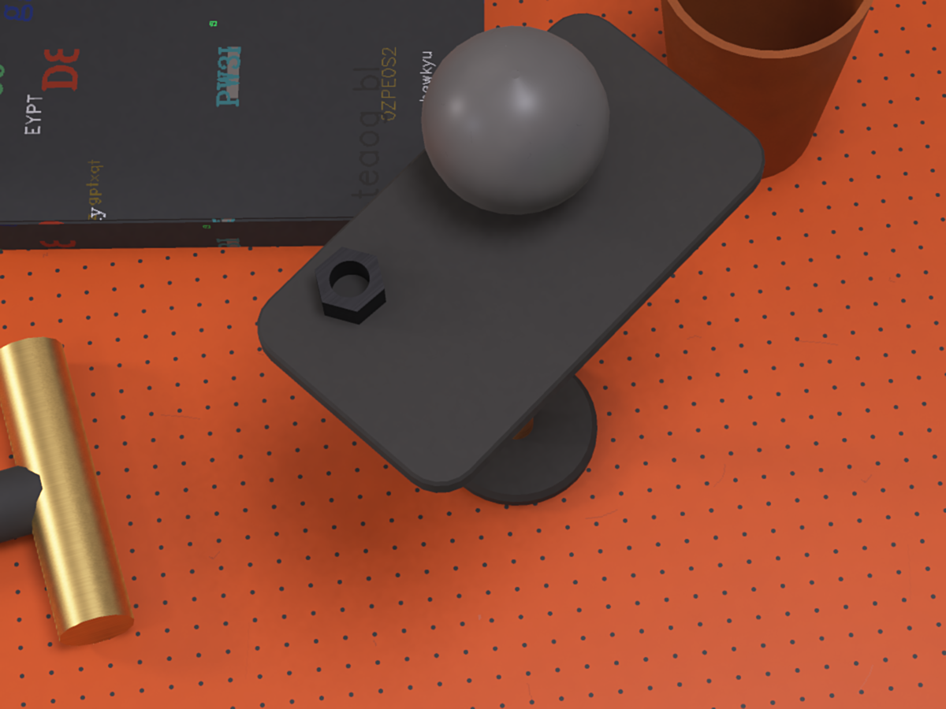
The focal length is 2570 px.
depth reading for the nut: 78.2 cm.
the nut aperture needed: 1.9 cm.
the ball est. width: 5.6 cm.
